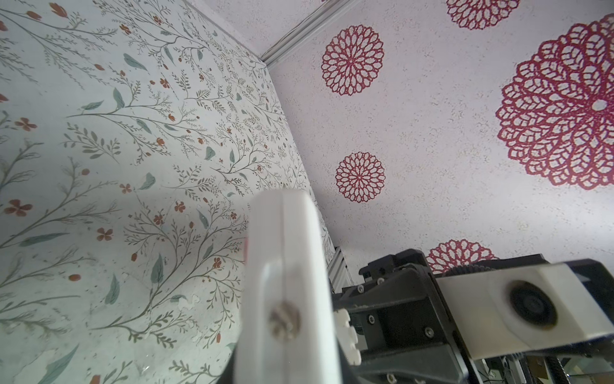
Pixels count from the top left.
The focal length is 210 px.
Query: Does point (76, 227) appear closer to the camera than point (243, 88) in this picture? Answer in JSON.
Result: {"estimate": true}
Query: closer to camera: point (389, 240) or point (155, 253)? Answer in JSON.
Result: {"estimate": "point (155, 253)"}
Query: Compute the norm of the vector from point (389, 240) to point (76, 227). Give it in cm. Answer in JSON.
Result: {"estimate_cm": 80.1}
